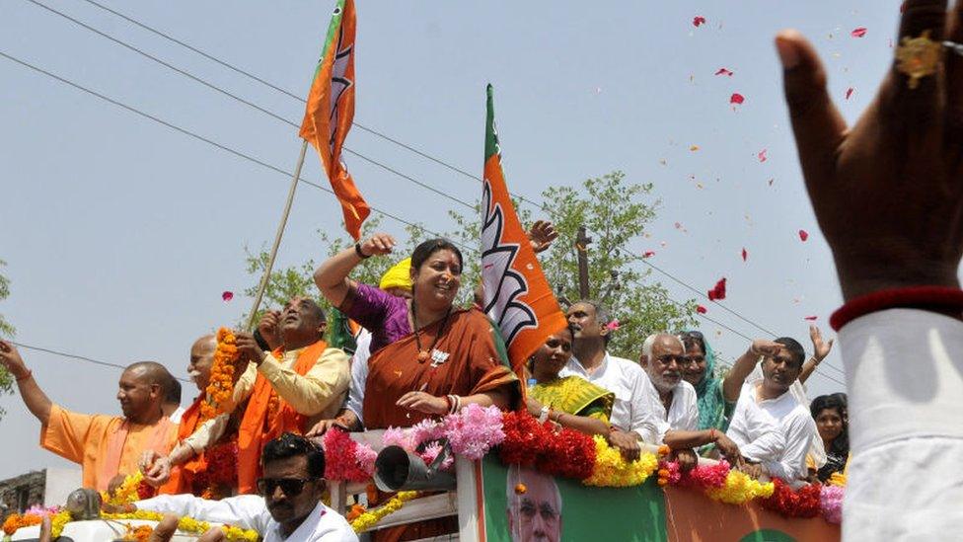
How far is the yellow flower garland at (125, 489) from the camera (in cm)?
676.6
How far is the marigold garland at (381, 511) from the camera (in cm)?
572.7
